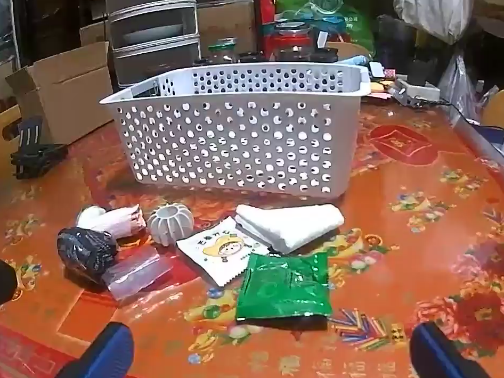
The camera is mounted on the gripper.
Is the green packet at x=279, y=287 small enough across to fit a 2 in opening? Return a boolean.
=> False
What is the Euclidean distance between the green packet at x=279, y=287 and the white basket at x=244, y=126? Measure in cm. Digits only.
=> 16.1
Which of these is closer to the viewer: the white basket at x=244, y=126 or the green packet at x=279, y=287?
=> green packet
